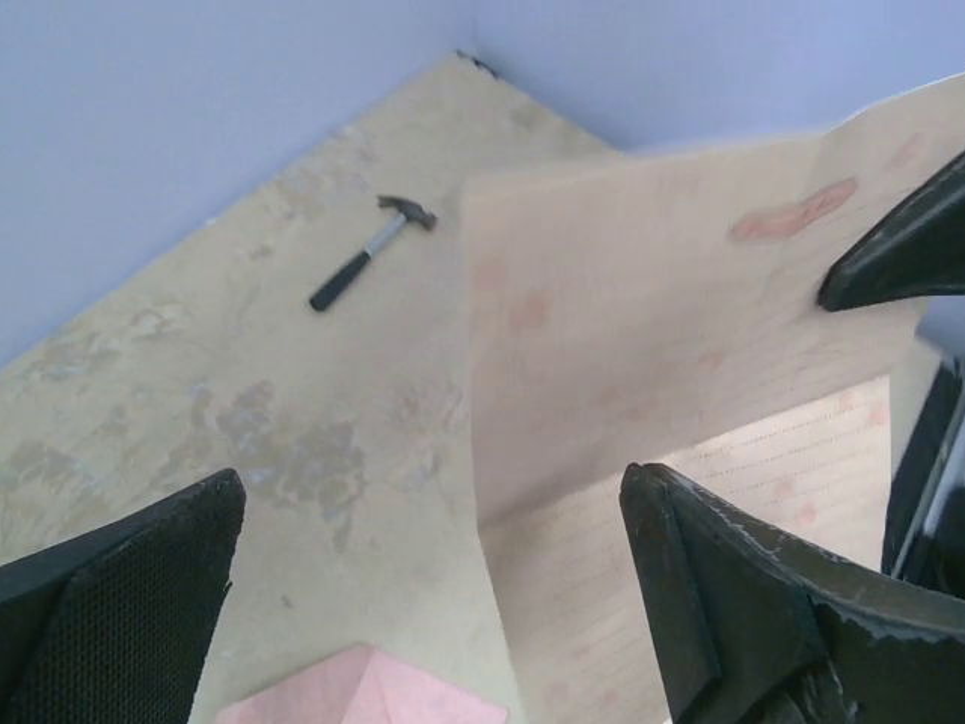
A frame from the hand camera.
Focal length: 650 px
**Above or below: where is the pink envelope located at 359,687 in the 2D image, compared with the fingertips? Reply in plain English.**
In the 2D image, the pink envelope located at 359,687 is below the fingertips.

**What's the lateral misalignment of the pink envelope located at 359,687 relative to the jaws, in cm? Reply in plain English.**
The side-to-side move that centers the gripper on the pink envelope located at 359,687 is 8.1cm left.

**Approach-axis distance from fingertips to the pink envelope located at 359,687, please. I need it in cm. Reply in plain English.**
The axial distance from the jaws to the pink envelope located at 359,687 is 6.2cm.

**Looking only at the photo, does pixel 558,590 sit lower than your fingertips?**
Yes.

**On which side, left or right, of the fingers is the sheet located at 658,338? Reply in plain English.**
From the hand's current position, the sheet located at 658,338 is to the right.

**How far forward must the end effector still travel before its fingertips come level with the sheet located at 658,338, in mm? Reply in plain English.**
The remaining forward travel before the fingers are even with the sheet located at 658,338 is 20mm.

